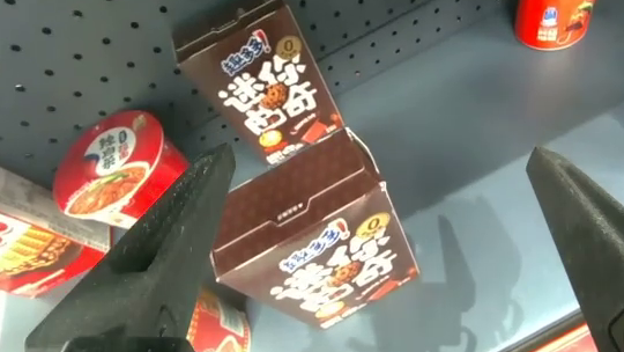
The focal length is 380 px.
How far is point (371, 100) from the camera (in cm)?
40.6
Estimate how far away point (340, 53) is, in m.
0.381
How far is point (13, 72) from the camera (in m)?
0.272
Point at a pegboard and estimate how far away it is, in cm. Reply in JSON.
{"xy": [80, 22], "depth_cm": 26.7}
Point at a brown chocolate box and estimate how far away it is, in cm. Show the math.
Location: (311, 249)
Edges: (230, 286), (388, 198)
Size in the image = sqrt((388 - 230)^2 + (286 - 198)^2) = 181 px
True size: about 8.6 cm
Distance = focal length * true size / size in the image = 380 * 8.6 / 181 = 18.1 cm
